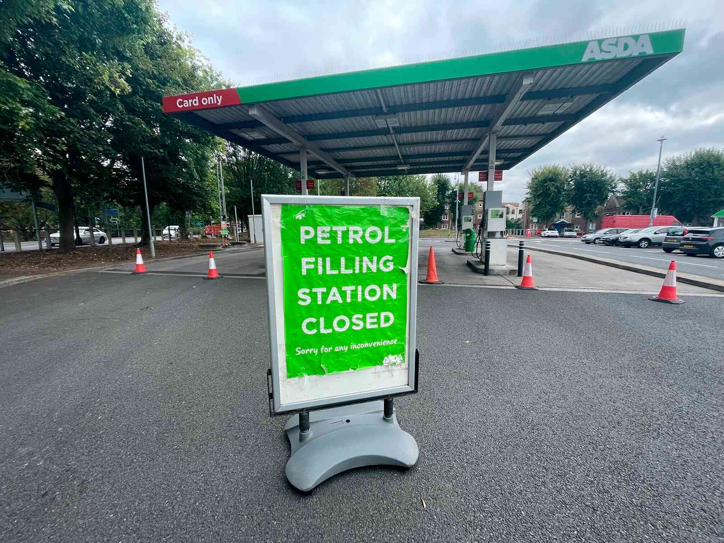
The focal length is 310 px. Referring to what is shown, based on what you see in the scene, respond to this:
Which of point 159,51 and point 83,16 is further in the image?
point 159,51

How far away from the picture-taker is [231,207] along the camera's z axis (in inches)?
1303

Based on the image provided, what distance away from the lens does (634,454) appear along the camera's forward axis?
2.06m

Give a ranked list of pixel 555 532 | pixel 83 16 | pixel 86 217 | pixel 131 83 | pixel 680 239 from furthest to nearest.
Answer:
pixel 86 217 → pixel 680 239 → pixel 131 83 → pixel 83 16 → pixel 555 532

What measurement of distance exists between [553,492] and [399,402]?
1.21 m

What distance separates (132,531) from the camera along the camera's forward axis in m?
1.56

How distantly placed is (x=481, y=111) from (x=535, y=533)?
31.5 ft

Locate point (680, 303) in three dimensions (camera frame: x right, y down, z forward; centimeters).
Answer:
(594, 60, 581)

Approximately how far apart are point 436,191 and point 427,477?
5747 cm

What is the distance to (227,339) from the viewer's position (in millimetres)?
4148

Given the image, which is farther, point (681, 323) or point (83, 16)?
point (83, 16)

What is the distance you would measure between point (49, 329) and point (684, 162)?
5896cm

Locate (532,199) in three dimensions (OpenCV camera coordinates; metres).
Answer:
(28.46, -12.06, 51.97)

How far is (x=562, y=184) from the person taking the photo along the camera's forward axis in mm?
49406

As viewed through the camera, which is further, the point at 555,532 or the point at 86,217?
the point at 86,217

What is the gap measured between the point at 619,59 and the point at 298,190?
10.4 m

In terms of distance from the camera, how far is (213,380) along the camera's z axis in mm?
3070

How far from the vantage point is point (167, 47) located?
13789 mm

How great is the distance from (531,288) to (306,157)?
29.7 ft

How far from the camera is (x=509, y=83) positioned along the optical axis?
276 inches

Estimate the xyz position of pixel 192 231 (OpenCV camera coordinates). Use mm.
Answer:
(-19646, -4590, 36062)

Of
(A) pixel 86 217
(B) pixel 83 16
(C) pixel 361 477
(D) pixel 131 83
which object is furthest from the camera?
(A) pixel 86 217

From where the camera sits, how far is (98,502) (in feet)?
5.65
